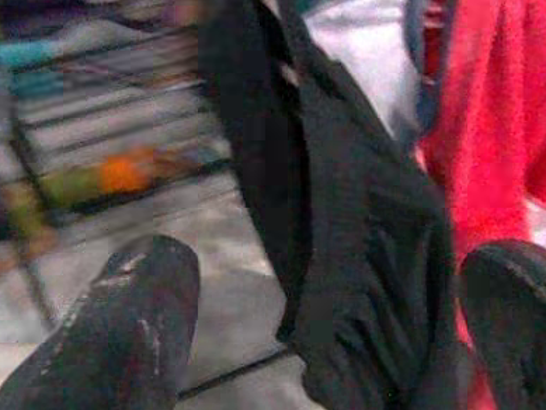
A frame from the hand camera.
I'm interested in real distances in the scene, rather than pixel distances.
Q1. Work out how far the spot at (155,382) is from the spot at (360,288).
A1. 37.5 cm

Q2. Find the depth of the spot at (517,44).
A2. 44.6 cm

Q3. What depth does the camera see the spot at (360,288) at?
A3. 43.9 cm

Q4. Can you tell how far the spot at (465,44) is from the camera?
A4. 45.7 cm

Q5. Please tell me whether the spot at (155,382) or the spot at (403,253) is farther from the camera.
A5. the spot at (403,253)

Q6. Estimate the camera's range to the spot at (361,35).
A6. 49.9 cm

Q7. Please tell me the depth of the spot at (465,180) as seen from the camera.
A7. 48.9 cm

